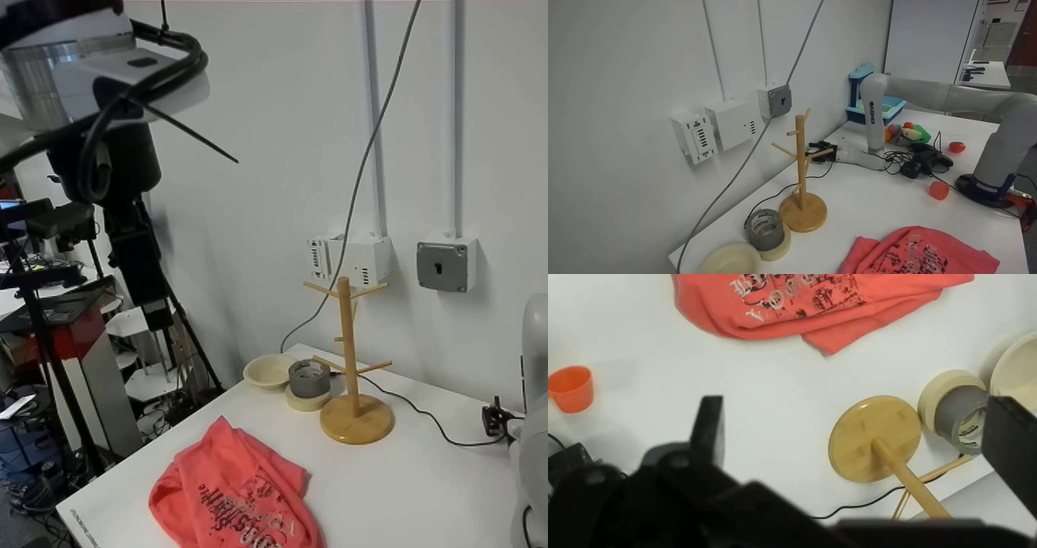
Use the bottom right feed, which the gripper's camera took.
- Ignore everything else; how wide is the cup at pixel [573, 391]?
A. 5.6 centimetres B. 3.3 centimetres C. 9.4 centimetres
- A.
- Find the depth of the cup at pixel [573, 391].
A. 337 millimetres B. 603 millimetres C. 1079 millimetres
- B.
